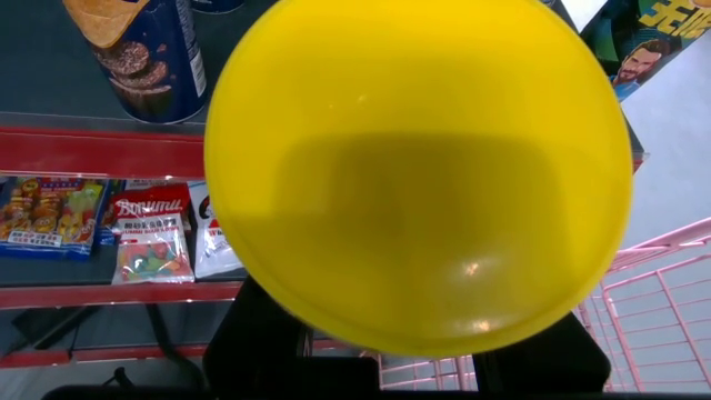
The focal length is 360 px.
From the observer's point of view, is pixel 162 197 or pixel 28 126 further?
pixel 162 197

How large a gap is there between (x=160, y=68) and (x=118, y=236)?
1.699ft

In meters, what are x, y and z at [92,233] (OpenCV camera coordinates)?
(-0.445, 0.049, 0.623)

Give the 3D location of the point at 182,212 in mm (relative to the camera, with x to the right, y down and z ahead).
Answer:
(-303, 14, 650)

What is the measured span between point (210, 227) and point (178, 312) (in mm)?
465

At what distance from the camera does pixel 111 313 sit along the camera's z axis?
3.157 ft

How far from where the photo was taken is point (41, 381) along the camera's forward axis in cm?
91.6

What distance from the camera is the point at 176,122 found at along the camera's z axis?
27.6cm

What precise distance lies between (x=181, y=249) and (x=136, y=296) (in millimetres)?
114

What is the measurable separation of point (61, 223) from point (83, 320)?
0.466 m

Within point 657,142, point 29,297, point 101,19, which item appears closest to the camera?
point 101,19

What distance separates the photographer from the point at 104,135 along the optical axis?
27.2 centimetres

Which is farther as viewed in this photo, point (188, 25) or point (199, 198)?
point (199, 198)

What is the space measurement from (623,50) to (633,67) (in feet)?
0.054

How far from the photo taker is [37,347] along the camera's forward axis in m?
0.890

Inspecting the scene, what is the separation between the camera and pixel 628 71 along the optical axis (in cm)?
28.8

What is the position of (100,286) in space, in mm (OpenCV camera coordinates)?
(-424, 136, 613)

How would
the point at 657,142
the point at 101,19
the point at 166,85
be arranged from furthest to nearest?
the point at 657,142 > the point at 166,85 > the point at 101,19

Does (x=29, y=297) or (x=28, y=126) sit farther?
(x=29, y=297)

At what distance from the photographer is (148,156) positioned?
28.3 centimetres

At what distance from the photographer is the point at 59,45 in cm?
30.3

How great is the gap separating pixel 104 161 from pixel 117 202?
0.427m

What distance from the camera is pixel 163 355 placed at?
947mm
